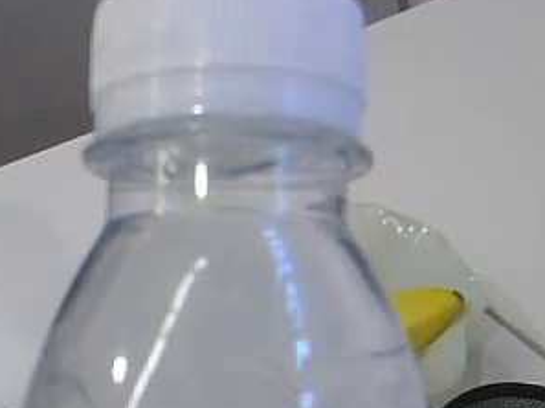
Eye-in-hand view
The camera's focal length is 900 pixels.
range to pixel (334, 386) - 8.5 centimetres
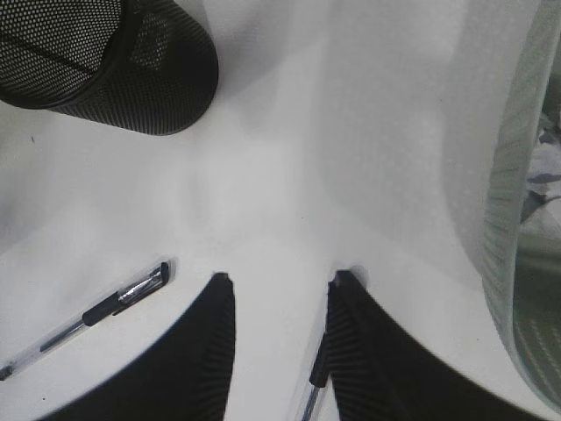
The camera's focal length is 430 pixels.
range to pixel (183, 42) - 22.7 centimetres
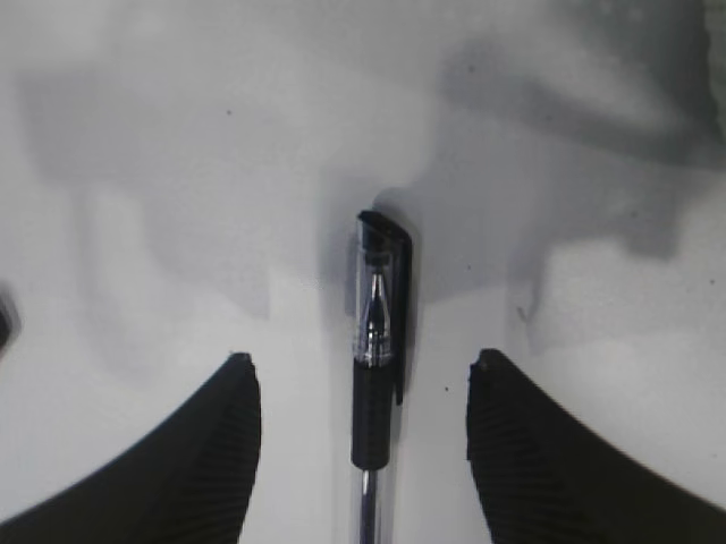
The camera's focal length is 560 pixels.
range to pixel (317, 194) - 13.6 centimetres
